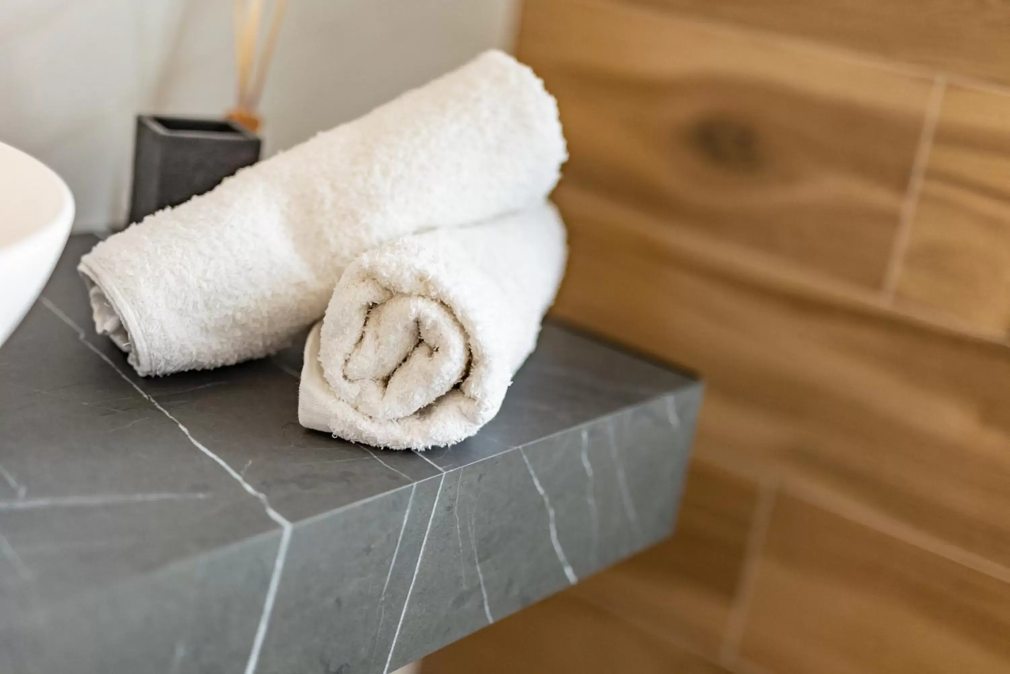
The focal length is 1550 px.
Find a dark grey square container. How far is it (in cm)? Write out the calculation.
Pixel: (185, 159)
Edge pixels: (133, 181), (249, 131)
Size in the image = sqrt((249 - 133)**2 + (181 - 131)**2) = 126 px
True size ~ 8.4 cm
Distance from the camera = focal length * true size / size in the image = 1550 * 8.4 / 126 = 103.3 cm
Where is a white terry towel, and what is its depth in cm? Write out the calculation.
Pixel: (321, 216)
Edge pixels: (99, 330), (551, 99)
Size in the image = sqrt((551 - 99)**2 + (330 - 99)**2) = 508 px
True size ~ 31.1 cm
Distance from the camera = focal length * true size / size in the image = 1550 * 31.1 / 508 = 94.9 cm
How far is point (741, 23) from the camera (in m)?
1.145
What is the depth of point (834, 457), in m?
1.134
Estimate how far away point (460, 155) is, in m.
0.981
